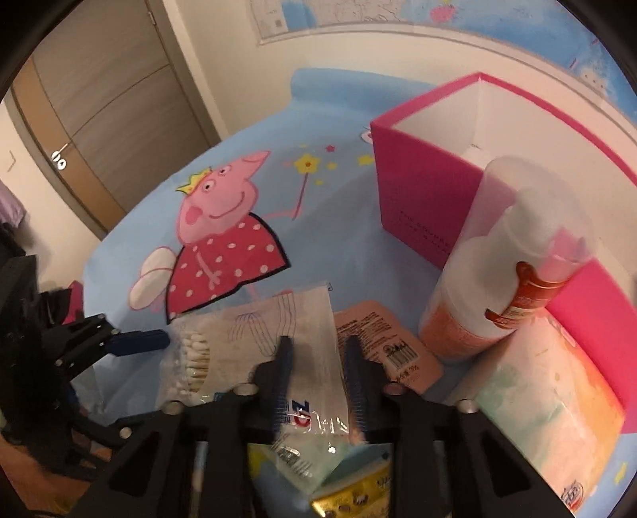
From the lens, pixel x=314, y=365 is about 0.120 m away.
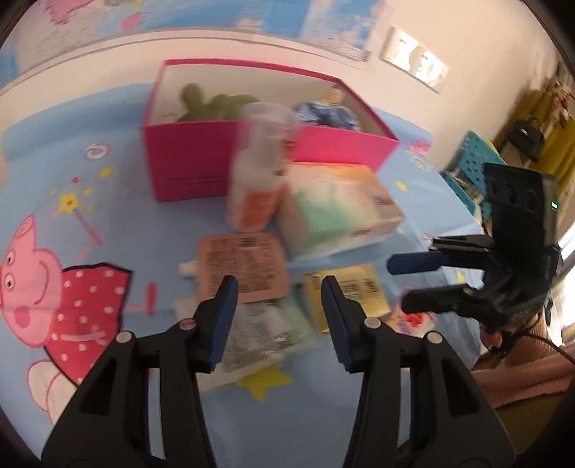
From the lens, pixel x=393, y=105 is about 0.425 m away.
